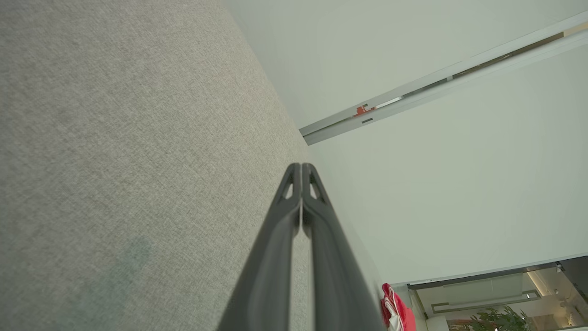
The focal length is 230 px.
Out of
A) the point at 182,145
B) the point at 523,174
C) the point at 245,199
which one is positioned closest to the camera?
the point at 182,145

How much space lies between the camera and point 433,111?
2.269ft

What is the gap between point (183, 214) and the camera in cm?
16.8

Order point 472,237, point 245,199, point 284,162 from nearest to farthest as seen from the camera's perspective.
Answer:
point 245,199 → point 284,162 → point 472,237

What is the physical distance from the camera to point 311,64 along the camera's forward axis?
0.674 m

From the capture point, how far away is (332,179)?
893 mm

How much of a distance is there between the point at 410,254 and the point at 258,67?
110.5 centimetres

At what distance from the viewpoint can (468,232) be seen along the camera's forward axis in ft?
3.023

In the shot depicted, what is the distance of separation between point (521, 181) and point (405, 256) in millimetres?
566

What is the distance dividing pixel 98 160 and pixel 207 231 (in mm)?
91

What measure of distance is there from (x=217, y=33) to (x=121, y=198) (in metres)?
0.251

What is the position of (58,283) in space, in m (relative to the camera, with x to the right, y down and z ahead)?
(-0.116, 0.063, 0.102)

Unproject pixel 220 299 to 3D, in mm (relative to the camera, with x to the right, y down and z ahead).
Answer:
(-58, 113, 175)

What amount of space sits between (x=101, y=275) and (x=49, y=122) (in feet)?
0.293

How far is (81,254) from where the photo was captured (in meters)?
0.113

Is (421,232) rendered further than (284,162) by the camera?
Yes

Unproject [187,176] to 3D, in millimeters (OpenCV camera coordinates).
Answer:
(-86, 16, 181)

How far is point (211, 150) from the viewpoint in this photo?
0.212 m

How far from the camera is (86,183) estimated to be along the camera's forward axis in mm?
123

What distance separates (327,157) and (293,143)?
1.540ft

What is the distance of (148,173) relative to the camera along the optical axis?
0.155 metres

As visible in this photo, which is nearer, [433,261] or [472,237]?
[472,237]

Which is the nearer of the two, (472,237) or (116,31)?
(116,31)
